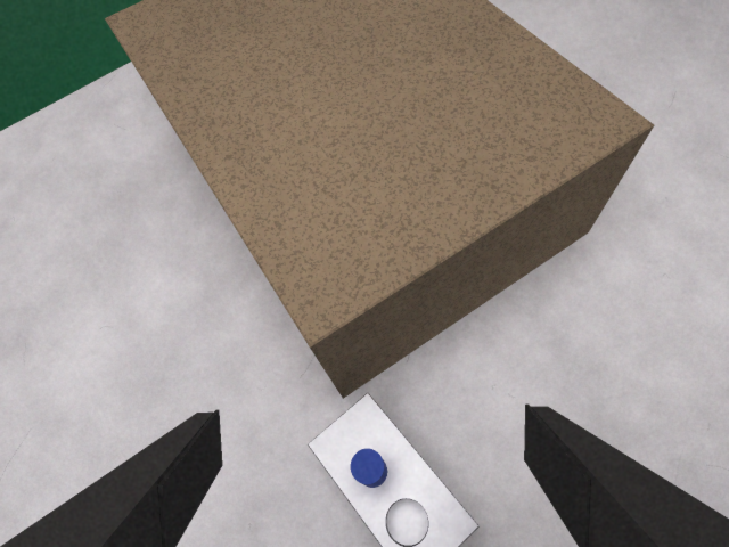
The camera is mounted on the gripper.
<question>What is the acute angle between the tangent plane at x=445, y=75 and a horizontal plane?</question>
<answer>0°</answer>
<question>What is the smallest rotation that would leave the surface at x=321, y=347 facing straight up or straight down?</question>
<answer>89°</answer>
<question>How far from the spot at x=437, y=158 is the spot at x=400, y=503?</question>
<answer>0.15 metres</answer>
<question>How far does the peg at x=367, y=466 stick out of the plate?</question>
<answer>0.03 metres</answer>
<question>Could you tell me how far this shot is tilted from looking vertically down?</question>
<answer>27°</answer>
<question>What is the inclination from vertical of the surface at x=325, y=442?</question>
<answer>90°</answer>
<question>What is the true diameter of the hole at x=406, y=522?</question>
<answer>0.02 metres</answer>
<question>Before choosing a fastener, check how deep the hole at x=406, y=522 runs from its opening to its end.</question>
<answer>0.01 metres</answer>
